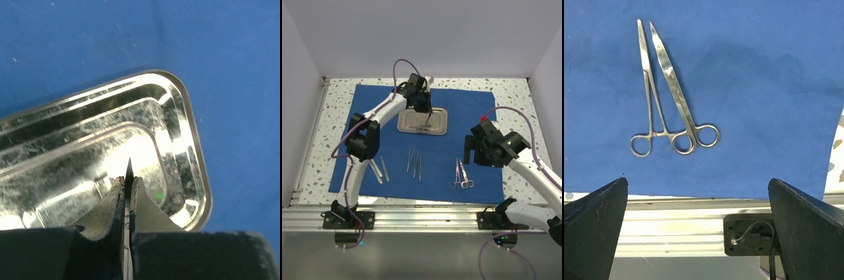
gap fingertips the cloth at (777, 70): 151 mm
